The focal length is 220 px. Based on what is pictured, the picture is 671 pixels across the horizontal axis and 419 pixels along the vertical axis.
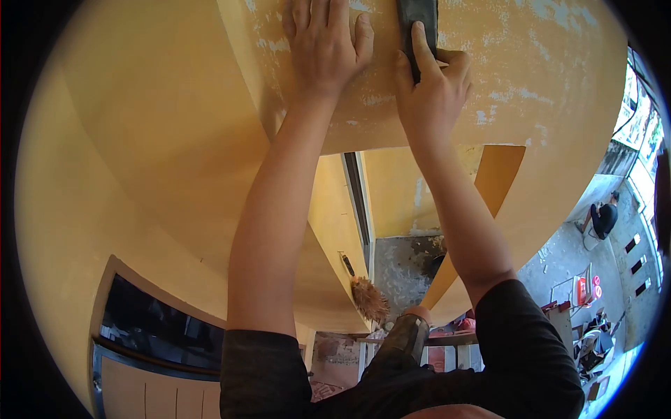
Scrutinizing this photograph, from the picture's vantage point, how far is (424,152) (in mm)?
228

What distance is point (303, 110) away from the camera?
0.711 feet

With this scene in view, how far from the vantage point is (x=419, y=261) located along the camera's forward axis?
2.441m

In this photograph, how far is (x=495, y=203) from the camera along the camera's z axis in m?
0.397

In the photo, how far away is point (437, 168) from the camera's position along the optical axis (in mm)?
227

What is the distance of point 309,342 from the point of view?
1881 mm

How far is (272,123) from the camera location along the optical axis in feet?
0.884

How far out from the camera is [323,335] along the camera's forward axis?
6.809 feet

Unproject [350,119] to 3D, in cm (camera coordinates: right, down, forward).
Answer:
(1.0, -12.2, 29.1)

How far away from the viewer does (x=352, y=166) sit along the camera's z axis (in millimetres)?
1517
